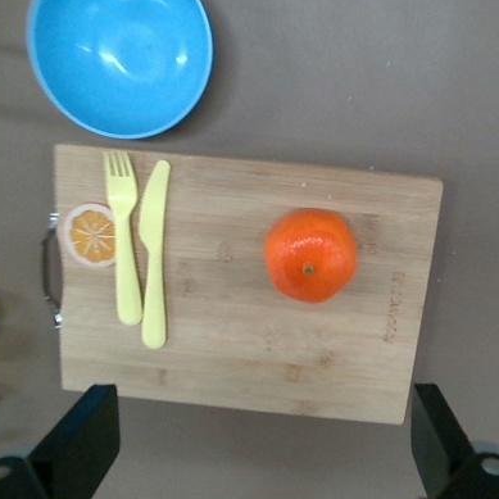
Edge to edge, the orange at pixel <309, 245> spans 7.0 cm.
